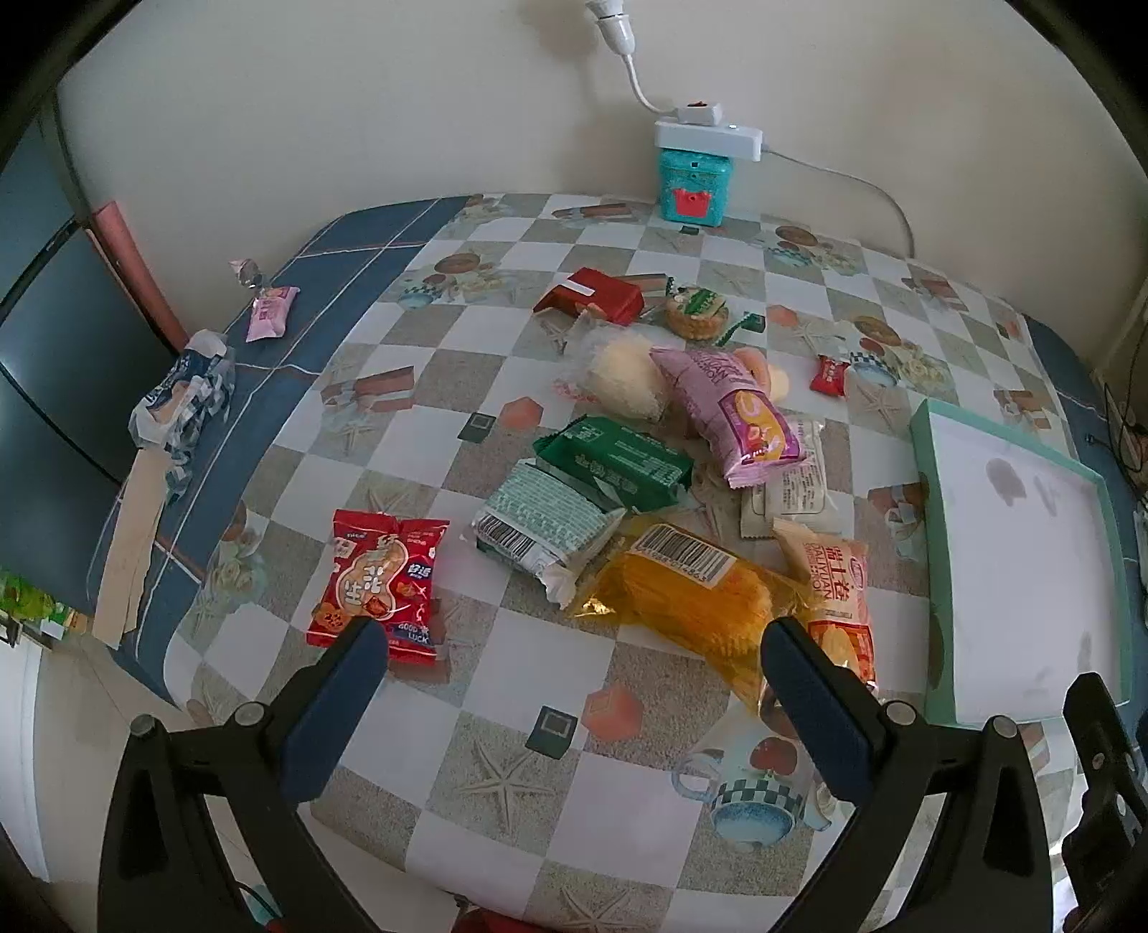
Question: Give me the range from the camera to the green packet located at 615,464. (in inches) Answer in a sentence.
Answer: The estimated depth of the green packet located at 615,464 from the camera is 9.0 in.

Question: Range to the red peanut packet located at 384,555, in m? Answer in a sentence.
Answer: The range from the camera to the red peanut packet located at 384,555 is 0.210 m.

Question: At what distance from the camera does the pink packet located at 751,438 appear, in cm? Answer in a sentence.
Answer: The z-distance from the camera to the pink packet located at 751,438 is 20.8 cm.

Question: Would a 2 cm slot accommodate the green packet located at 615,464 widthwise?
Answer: no

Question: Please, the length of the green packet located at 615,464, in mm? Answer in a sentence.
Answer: The estimate for the length of the green packet located at 615,464 is 74 mm.

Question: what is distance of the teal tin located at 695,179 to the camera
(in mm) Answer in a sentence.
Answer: The teal tin located at 695,179 is at a depth of 366 mm.

